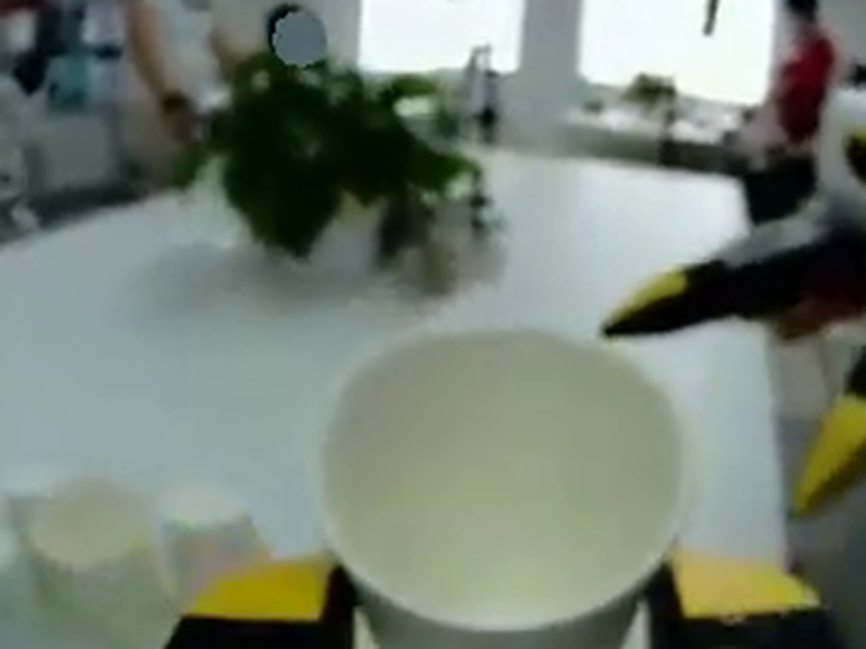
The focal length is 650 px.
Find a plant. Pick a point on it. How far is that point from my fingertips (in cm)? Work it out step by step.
Where the fingertips would meet: pixel (471, 533), depth ~ 12.4 cm
Plant: pixel (304, 142), depth ~ 70.8 cm
Forward = object depth - fingertip depth = 70.8 - 12.4 = 58.4 cm
Right of the fingertips ~ -20.1 cm
Down from the fingertips ~ -20.8 cm
Total distance = sqrt(forward**2 + right**2 + down**2) = sqrt(58.4**2 + (-20.1)**2 + (-20.8)**2) = 65.2 cm
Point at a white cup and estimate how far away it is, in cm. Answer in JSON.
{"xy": [209, 537], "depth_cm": 29.6}
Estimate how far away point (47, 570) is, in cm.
24.4
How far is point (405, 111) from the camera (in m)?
0.801
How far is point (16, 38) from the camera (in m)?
3.767
